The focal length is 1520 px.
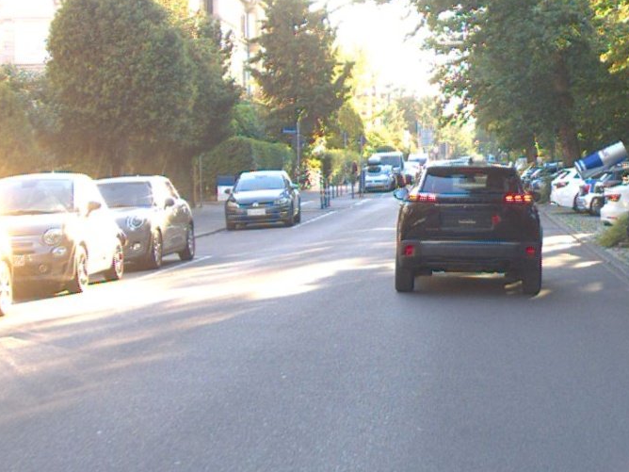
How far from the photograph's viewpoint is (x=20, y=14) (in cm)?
7764

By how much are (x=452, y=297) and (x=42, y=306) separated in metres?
4.43

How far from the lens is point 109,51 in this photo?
43.0 m

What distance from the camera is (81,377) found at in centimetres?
1029

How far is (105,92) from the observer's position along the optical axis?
43.3 metres

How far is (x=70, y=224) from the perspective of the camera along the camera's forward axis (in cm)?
1980

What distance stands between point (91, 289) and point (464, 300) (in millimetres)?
5104

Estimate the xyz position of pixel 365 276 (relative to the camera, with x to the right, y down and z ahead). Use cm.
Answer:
(67, 50, 1971)

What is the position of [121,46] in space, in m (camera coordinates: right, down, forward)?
(-5.39, -5.11, 43.81)

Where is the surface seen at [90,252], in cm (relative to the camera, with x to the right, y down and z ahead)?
(-291, 20, 2063)

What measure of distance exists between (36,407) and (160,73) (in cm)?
3455

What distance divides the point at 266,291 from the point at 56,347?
16.4 ft

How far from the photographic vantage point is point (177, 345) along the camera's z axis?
12.1m

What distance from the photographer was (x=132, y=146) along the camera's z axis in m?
49.9

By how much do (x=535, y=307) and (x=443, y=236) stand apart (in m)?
1.92

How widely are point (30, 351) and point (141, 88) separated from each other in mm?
31421

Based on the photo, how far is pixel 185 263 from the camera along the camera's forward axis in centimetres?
2428

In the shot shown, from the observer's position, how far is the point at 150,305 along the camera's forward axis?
16.2 m
